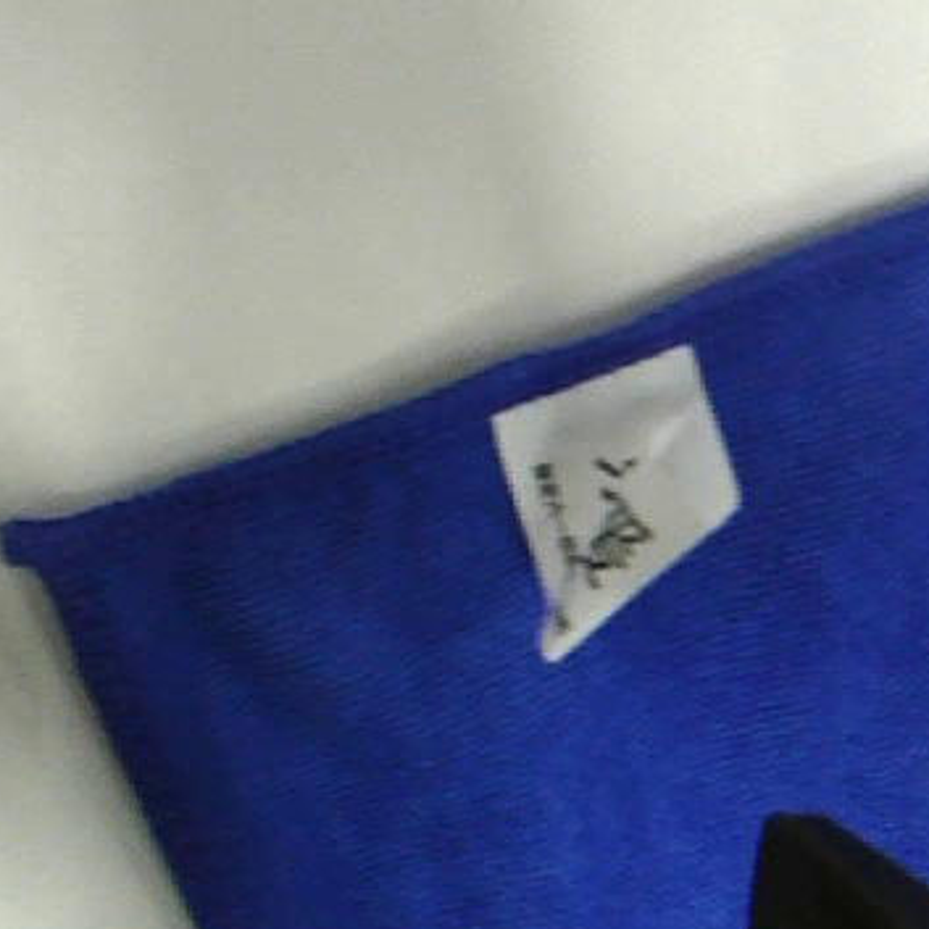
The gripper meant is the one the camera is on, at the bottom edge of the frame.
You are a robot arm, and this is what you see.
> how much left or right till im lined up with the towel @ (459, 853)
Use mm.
Right 15 millimetres
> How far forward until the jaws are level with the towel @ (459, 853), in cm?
4.8 centimetres
